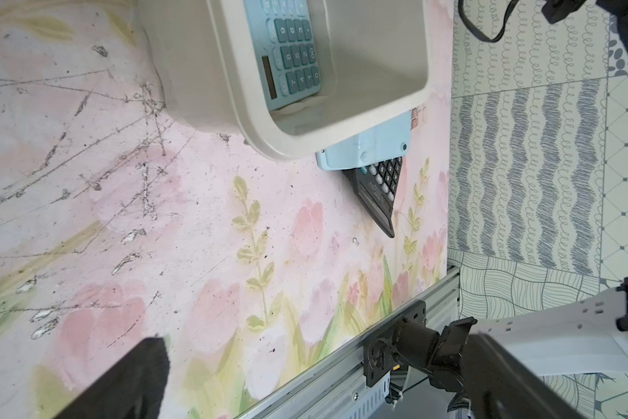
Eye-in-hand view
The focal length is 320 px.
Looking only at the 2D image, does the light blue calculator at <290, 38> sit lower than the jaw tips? No.
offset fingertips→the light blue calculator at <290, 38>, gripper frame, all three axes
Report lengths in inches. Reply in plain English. Approximately 0.9 inches to the left, 2.4 inches up and 10.0 inches forward.
